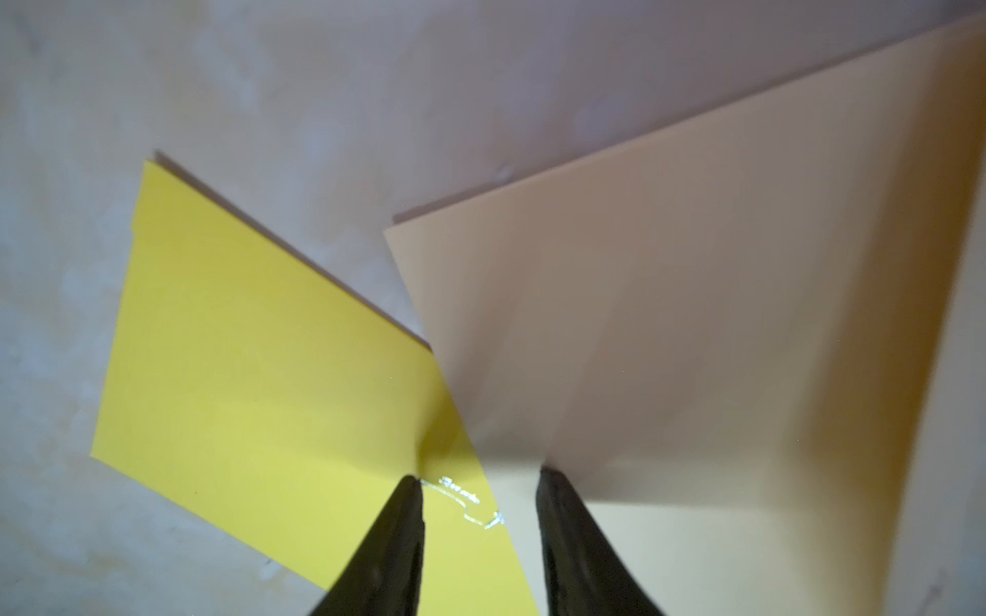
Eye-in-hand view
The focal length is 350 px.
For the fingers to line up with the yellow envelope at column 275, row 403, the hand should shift 6.1 centimetres left.
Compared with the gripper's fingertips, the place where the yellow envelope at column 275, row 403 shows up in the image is higher.
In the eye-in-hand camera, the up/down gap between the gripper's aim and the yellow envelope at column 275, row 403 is 1.6 centimetres up.
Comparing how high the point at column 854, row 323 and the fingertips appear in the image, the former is higher.
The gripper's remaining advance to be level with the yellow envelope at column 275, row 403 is 1.5 centimetres.
